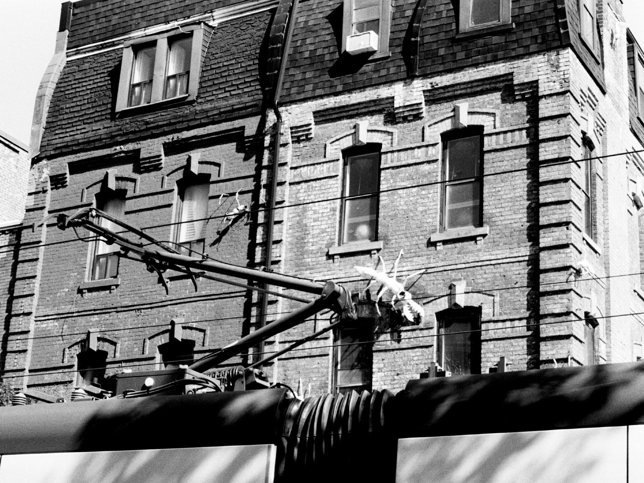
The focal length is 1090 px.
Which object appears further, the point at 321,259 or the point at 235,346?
the point at 321,259

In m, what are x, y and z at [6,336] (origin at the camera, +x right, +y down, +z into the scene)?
(-6.75, 2.03, 23.29)

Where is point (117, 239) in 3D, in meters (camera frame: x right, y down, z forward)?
(-2.69, -0.03, 14.36)

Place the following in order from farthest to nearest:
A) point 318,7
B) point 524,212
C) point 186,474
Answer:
point 318,7, point 524,212, point 186,474

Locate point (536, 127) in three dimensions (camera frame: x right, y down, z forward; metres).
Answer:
(3.71, -1.97, 18.94)

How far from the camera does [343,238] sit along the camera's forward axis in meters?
20.4

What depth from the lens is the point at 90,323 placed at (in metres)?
22.2

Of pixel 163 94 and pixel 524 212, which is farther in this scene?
pixel 163 94

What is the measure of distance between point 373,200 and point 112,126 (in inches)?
262

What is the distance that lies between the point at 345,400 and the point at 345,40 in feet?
38.1

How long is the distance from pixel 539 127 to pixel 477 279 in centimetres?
284

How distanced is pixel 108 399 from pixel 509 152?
9478 mm

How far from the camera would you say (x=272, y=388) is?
37.4ft

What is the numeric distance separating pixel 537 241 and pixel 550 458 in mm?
9451

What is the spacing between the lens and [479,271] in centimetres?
1862

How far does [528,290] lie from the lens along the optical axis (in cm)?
1814

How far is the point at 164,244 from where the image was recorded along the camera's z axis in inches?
852

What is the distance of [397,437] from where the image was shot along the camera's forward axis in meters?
10.2

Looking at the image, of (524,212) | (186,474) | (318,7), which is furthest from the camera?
(318,7)

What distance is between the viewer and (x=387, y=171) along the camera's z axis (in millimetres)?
20076

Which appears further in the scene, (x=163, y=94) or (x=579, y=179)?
(x=163, y=94)

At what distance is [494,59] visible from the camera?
19610mm

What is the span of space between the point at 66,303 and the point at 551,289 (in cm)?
1030
